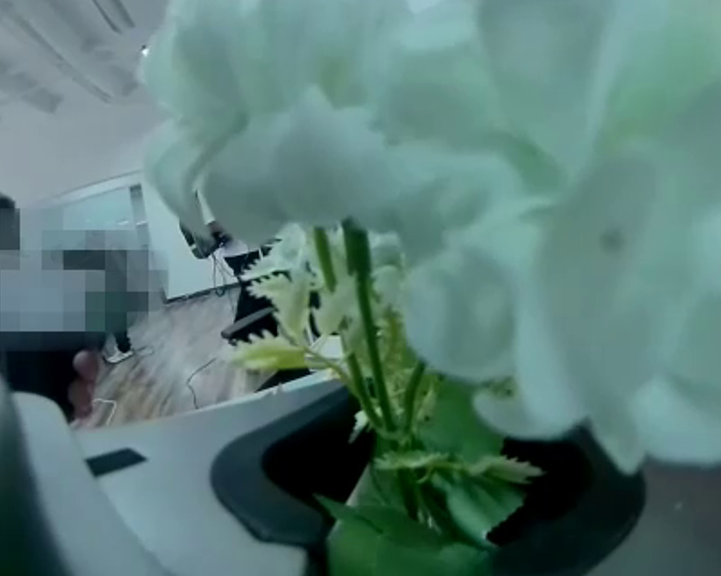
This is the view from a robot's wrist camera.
The depth at the spot at x=207, y=444 is thirty-three centimetres.
Of the spot at x=207, y=390 and the spot at x=182, y=250, the one in front from the camera's view is the spot at x=207, y=390.
The additional distance from the camera to the spot at x=192, y=368, beyond the spot at x=234, y=330, is one hundred thirty-three centimetres.
